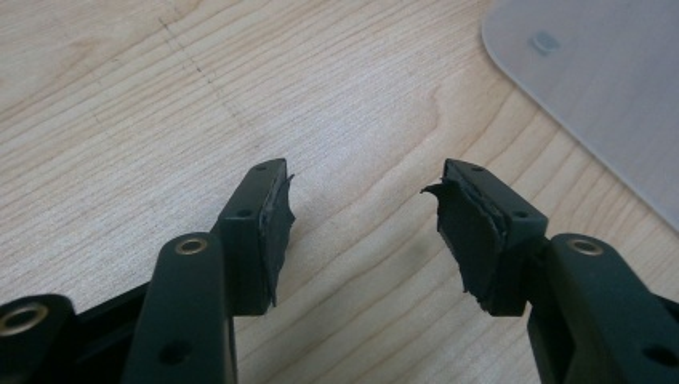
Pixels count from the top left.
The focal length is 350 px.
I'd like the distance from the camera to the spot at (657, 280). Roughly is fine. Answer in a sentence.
The spot at (657, 280) is at a depth of 5 inches.
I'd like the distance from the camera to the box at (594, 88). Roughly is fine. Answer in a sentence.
The box at (594, 88) is at a depth of 6 inches.
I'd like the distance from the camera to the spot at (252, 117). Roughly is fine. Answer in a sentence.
The spot at (252, 117) is at a depth of 5 inches.
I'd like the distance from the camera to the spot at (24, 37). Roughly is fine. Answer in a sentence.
The spot at (24, 37) is at a depth of 5 inches.
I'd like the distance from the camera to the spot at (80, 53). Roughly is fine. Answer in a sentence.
The spot at (80, 53) is at a depth of 5 inches.
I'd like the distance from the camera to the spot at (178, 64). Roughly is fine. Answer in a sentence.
The spot at (178, 64) is at a depth of 5 inches.
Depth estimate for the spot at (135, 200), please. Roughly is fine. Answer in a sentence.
The spot at (135, 200) appears at a camera distance of 5 inches.
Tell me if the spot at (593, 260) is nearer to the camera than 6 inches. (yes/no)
Yes.
